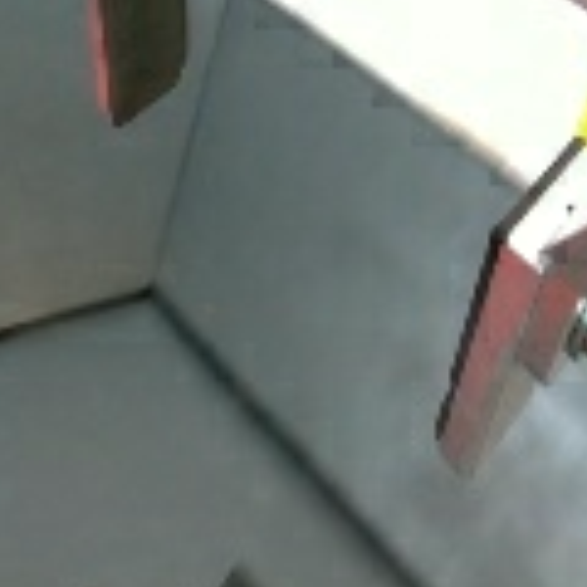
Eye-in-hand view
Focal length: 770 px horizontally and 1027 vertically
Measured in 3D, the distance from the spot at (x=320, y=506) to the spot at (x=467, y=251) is 16.0 cm.
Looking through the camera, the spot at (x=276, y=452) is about 49.8 cm away.
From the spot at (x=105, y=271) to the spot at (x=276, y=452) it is 15.4 cm.
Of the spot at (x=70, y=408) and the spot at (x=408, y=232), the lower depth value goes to the spot at (x=70, y=408).
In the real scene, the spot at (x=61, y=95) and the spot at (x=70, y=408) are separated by 16.8 cm, point to point.
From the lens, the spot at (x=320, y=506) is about 47.9 cm away.
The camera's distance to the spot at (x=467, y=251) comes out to 51.9 cm.
